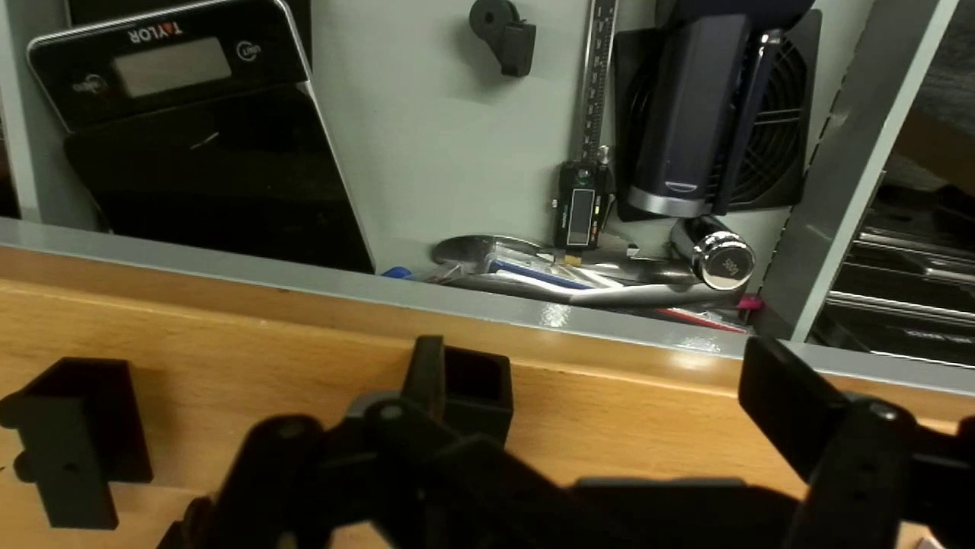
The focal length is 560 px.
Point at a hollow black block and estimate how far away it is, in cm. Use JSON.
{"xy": [477, 404], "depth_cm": 24.7}
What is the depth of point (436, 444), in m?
0.100
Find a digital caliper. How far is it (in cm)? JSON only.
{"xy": [592, 130], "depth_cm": 37.4}
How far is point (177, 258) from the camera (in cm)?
31.9
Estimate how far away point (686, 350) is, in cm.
33.0
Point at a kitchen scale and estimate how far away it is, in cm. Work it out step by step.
Position in the image: (197, 161)
Opposite edges: (89, 191), (320, 117)
Apparent size = √((320 - 89)² + (191 - 117)²) = 243 px
Real size ≈ 15.1 cm
Depth = focal length × real size / apparent size = 560 × 15.1 / 243 = 34.8 cm
